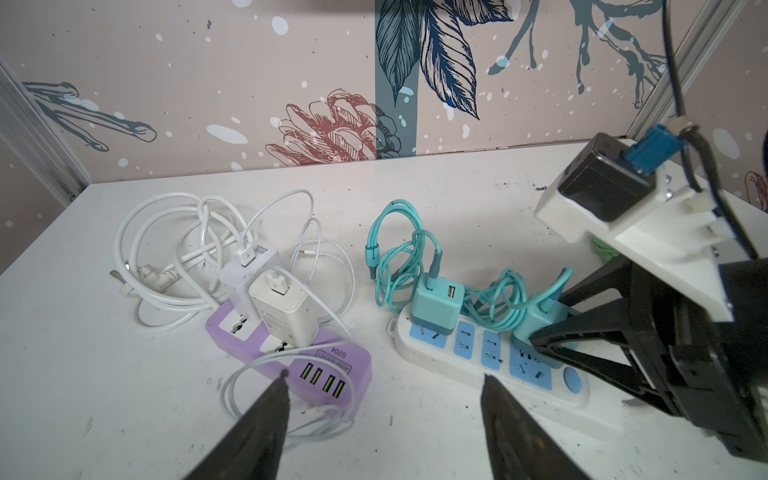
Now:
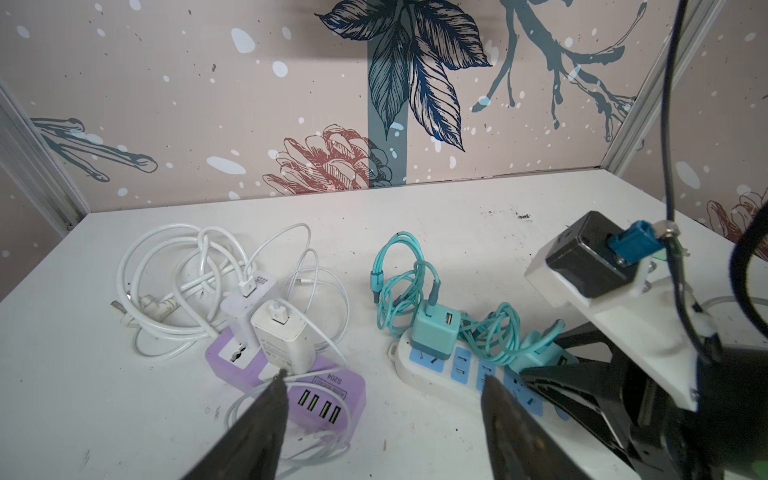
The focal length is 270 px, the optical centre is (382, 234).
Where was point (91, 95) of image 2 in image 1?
[82, 56]
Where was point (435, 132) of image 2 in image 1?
[447, 98]
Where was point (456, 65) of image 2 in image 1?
[473, 20]
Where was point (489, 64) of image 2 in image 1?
[509, 18]
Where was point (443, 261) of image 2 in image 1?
[453, 235]
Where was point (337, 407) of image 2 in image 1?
[341, 381]
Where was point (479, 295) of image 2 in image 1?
[492, 269]
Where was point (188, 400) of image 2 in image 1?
[190, 371]
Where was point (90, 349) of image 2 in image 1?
[92, 319]
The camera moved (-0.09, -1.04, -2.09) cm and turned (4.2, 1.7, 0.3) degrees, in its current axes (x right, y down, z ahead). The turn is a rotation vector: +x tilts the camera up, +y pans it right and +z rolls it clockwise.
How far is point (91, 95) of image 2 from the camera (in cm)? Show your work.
In image 1: (82, 56)
Lens distortion: small, but non-square pixels can throw off triangulation
Estimated depth ≈ 41.5 cm
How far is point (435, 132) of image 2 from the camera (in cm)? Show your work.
In image 1: (447, 98)
Lens distortion: small, but non-square pixels can throw off triangulation
Estimated depth ≈ 58.5 cm
